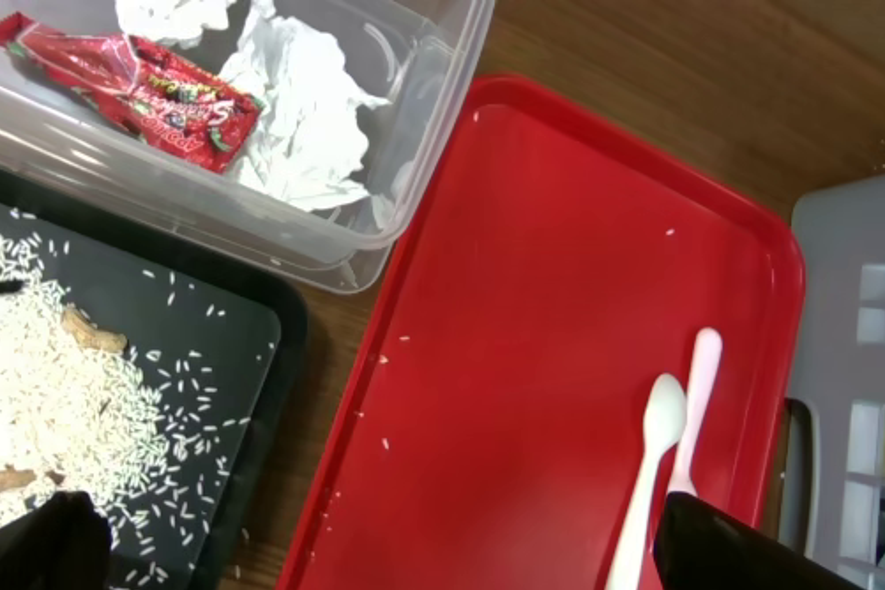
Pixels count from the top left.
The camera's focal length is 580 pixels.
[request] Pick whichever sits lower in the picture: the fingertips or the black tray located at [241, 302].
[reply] The fingertips.
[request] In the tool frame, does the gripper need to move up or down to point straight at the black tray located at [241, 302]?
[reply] Down.
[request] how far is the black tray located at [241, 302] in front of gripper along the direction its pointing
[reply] ~22.0 cm.
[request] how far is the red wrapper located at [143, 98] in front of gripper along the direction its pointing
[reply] ~24.9 cm.
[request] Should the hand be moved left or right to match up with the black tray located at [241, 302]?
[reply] Left.
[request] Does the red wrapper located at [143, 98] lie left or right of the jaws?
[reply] Left.
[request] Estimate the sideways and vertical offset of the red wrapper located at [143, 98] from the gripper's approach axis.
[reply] Left: 12.5 cm, up: 4.5 cm.
